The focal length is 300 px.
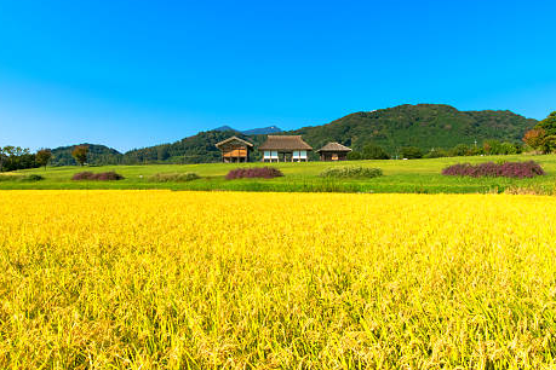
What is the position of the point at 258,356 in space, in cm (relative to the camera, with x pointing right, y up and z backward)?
(-12, -108, -193)

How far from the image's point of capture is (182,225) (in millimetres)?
6885

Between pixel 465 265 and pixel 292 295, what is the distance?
2244 millimetres

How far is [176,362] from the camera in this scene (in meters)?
1.74

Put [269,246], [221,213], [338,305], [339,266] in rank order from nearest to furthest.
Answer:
[338,305]
[339,266]
[269,246]
[221,213]

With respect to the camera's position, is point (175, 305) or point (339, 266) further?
point (339, 266)

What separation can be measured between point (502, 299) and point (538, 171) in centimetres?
2676

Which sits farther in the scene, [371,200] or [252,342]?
[371,200]

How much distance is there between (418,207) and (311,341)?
9.02 m

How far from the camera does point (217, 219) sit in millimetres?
7786

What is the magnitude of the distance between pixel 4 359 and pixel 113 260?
252 cm

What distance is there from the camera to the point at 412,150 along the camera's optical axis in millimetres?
72657

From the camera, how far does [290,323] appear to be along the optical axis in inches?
88.7

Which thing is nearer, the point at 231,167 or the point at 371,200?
the point at 371,200

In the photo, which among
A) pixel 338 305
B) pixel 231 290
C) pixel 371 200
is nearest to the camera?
pixel 338 305

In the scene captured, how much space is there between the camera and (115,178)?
121 feet

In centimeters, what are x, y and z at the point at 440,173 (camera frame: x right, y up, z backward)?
(1561, 114, -2798)

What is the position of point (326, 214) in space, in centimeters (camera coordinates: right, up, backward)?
(140, -83, -849)

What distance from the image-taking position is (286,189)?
842 inches

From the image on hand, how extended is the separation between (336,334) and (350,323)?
1.32 feet

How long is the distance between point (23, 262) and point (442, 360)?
5.04m

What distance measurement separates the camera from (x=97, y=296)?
286cm

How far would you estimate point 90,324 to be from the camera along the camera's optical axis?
2.26 metres
